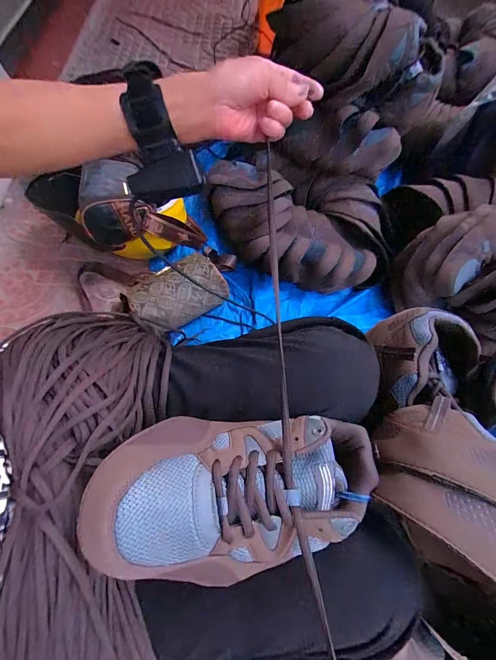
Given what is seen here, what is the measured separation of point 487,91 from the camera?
748 mm

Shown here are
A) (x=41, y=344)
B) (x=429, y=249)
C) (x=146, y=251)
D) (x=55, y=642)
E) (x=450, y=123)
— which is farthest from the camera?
(x=450, y=123)

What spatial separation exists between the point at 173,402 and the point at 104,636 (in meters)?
0.174

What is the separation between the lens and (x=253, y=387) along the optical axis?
28.5 cm

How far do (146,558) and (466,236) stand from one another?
735 mm

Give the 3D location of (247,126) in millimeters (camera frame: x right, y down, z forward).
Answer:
(0, -195, 294)

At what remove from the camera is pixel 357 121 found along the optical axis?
71.5cm

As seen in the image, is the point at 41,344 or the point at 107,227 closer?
the point at 41,344

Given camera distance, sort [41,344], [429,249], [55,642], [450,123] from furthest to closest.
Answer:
1. [450,123]
2. [429,249]
3. [41,344]
4. [55,642]

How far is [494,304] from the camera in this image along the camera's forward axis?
600mm

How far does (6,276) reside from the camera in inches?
30.59

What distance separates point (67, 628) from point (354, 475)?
0.803ft

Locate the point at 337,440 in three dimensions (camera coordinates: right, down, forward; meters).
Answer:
(0.082, 0.101, 0.282)

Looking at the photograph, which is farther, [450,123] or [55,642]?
[450,123]

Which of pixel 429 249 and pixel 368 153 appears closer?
pixel 429 249

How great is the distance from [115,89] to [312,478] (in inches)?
13.41

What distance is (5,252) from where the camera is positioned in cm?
81.3

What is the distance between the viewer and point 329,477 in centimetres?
23.8

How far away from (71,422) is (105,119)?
24.6 centimetres

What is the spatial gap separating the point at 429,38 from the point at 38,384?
3.061ft

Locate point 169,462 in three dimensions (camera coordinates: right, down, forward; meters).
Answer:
(-0.053, 0.089, 0.207)

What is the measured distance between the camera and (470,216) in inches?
24.25

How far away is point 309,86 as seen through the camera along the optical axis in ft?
0.983
